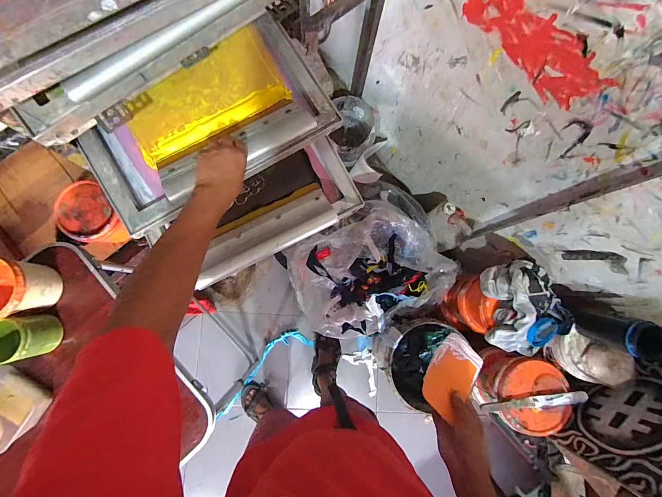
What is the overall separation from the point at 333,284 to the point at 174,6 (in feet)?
2.952

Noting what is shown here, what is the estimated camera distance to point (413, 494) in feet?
1.085

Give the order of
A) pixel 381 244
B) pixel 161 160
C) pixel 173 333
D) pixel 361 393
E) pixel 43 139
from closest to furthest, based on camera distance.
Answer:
pixel 173 333 → pixel 43 139 → pixel 161 160 → pixel 381 244 → pixel 361 393

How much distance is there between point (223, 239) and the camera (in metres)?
0.671

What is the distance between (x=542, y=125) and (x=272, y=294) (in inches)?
45.39

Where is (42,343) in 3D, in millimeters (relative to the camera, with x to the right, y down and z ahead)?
(-603, 198, 640)

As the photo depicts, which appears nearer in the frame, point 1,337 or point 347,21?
point 1,337

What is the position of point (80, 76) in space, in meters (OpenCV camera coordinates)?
(-0.333, -0.228, 0.406)

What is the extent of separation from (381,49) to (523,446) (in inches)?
61.07

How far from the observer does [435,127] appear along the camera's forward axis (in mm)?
1051

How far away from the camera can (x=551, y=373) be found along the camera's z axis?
91.8 centimetres

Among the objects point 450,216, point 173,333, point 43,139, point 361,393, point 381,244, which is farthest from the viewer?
point 361,393

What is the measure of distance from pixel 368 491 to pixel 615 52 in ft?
2.623

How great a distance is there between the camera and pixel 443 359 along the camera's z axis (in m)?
0.567

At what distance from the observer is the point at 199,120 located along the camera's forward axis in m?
0.625

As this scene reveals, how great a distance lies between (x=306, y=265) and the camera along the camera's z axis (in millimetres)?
1147

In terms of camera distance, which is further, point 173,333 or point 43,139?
point 43,139

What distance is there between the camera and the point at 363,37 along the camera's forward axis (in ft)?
3.318

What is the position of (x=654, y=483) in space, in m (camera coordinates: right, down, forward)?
(0.697, 0.508, 0.661)

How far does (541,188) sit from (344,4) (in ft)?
2.351

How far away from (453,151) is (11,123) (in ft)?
3.612

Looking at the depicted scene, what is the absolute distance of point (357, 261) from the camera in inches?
41.99
